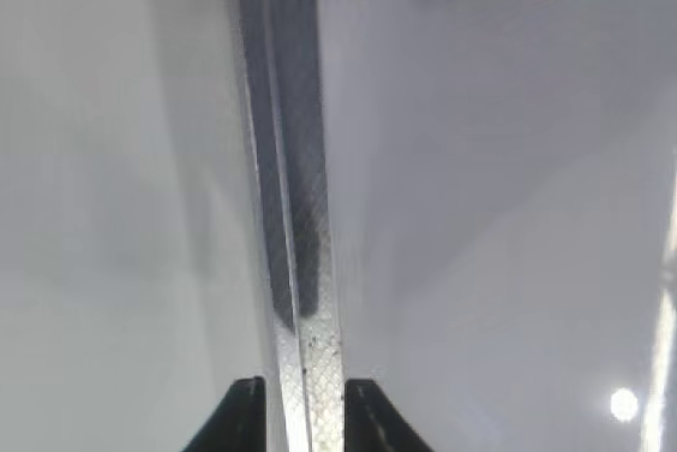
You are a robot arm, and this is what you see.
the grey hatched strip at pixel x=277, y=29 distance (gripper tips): 0.08 metres.
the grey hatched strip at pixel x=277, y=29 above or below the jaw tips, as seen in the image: Above.
